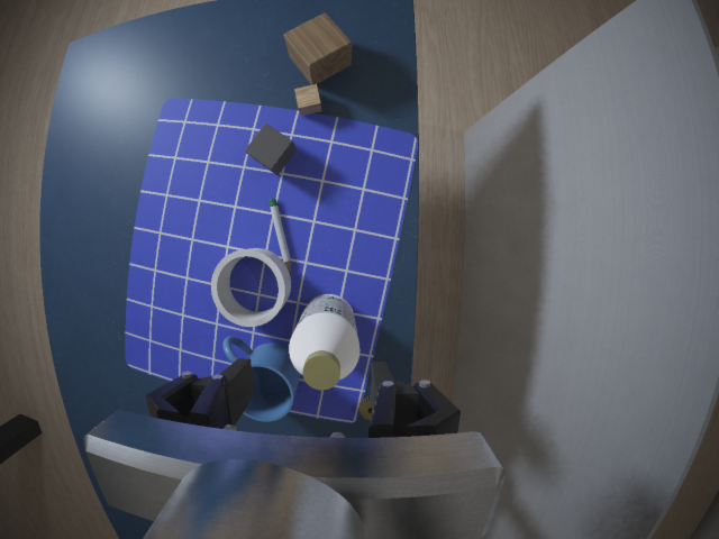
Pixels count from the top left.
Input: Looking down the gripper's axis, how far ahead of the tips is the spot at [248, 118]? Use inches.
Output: Looks like 10.3 in.
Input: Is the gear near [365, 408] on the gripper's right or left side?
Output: I'd say right.
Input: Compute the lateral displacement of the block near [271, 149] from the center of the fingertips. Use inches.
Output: About 2.9 in to the left.
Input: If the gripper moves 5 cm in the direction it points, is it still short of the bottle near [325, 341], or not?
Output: Yes
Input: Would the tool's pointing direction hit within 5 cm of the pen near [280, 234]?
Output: No
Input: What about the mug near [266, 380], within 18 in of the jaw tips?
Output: Yes
